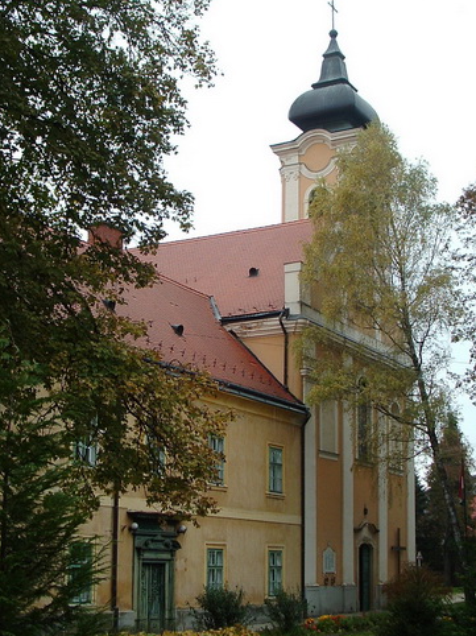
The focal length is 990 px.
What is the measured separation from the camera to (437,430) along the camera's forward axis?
24.7 metres

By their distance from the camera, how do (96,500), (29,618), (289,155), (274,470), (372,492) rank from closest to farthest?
(29,618) < (96,500) < (274,470) < (372,492) < (289,155)

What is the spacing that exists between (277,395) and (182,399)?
1472 centimetres

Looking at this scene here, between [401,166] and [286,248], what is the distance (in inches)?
305

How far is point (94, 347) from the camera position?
40.1 feet

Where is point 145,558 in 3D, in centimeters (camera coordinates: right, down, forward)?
(-200, 522, 2151)

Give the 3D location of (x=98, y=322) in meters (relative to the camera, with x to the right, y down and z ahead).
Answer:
(-1.89, 0.06, 13.33)

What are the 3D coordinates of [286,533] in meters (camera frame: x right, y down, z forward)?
(1.33, 5.90, 27.19)

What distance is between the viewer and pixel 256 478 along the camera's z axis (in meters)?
26.0

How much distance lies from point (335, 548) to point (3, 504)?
24.1m

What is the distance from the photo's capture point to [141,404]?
43.4 ft

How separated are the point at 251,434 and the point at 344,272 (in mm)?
4874

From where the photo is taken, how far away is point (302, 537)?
2783 centimetres

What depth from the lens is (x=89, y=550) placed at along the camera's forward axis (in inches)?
257

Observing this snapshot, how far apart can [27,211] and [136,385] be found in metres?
2.67

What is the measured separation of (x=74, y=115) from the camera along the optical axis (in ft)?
41.7

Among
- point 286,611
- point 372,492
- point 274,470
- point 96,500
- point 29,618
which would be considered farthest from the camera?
point 372,492

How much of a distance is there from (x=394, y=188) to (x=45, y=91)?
1451cm

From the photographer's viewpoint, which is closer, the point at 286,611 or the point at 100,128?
the point at 100,128

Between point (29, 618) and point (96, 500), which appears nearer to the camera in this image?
point (29, 618)

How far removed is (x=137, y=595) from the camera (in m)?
21.2

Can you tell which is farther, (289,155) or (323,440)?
(289,155)

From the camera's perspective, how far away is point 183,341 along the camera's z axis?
2598cm
